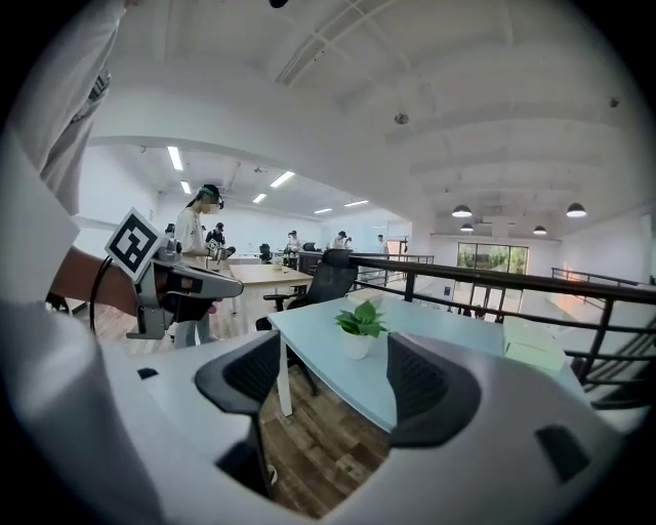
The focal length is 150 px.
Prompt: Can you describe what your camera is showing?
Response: A wide, fisheye view of a bright white indoor workspace with wooden flooring, a pale blue table by a black railing, a black office chair, and several people working in the background.

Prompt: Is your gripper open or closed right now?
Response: It's open.

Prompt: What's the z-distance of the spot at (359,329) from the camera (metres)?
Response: Roughly 0.40 m

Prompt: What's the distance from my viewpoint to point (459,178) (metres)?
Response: Roughly 3.60 m

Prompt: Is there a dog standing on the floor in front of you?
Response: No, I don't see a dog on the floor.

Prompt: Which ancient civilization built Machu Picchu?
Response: Machu Picchu was built by the Inca in the 15th century.

